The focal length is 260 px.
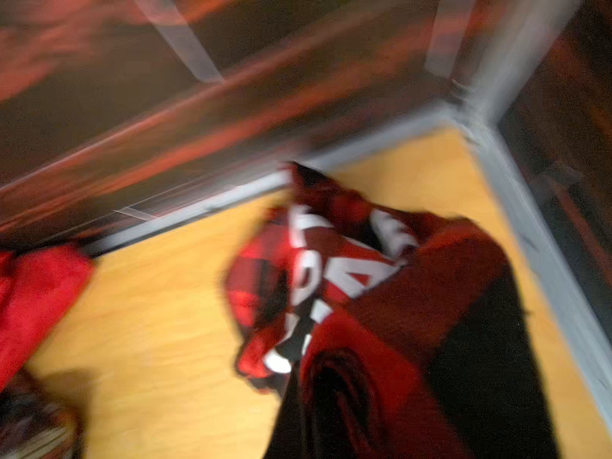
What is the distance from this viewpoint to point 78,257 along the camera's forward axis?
1.218 feet

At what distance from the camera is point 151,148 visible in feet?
0.846

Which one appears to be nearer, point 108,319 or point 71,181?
point 71,181

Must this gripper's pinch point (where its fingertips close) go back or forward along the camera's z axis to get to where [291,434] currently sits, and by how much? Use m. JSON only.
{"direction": "back", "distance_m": 0.033}

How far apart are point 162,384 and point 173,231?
0.185 metres

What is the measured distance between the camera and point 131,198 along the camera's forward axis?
32.7 centimetres

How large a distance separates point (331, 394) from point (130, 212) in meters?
0.384

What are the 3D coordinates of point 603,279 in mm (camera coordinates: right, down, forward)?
(280, 44, 247)

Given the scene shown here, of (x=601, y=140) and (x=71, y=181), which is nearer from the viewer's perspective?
(x=601, y=140)

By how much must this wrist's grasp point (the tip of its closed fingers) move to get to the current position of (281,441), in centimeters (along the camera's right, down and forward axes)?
(-0.3, -0.1, -3.3)

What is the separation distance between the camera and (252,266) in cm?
28.7

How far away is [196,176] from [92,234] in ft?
0.691

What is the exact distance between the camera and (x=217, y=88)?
0.215 m

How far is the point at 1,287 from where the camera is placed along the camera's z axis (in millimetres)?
320

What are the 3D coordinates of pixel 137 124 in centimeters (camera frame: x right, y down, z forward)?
(-15.3, -8.9, 22.8)

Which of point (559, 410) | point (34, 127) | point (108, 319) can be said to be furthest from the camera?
point (108, 319)

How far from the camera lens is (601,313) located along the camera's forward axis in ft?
0.861

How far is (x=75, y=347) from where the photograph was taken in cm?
36.0

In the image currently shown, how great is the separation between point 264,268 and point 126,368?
0.778 ft

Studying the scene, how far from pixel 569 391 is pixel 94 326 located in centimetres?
55.0

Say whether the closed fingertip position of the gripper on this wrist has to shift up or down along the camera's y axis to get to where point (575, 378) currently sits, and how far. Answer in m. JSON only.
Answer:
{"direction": "down", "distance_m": 0.076}

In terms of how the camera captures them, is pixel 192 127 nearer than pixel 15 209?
Yes

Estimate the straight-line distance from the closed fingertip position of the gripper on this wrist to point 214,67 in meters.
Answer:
0.208

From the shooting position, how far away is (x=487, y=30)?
0.743 feet

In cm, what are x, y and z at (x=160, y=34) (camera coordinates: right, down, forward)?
(-9.7, -12.2, 16.7)

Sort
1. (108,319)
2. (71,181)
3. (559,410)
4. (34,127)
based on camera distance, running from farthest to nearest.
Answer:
1. (108,319)
2. (71,181)
3. (559,410)
4. (34,127)

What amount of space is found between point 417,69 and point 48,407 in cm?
57.5
